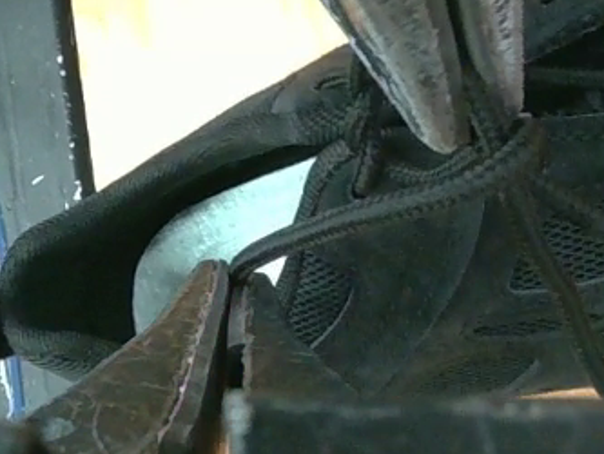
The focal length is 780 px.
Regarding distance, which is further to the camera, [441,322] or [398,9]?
[441,322]

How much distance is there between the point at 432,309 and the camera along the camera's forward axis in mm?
155

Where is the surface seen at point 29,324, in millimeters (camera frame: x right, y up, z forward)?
(-66, -23, 187)

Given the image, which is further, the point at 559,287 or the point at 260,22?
the point at 260,22

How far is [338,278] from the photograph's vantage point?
15.6 cm

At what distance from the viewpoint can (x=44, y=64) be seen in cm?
37.6

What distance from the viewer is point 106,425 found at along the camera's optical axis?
0.07 m

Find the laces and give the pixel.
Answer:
(392, 202)

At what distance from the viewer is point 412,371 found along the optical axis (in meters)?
0.17

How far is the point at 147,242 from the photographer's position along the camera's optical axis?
0.21 meters

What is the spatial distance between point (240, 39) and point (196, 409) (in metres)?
0.24

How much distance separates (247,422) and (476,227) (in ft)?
0.38

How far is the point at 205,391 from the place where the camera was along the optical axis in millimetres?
89

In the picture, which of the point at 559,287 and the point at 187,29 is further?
the point at 187,29

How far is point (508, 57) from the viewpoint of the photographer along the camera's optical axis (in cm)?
9.6

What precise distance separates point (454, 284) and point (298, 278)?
0.03 m

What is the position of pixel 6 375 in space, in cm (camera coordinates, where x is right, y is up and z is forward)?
(-14.3, -7.1, 37.1)
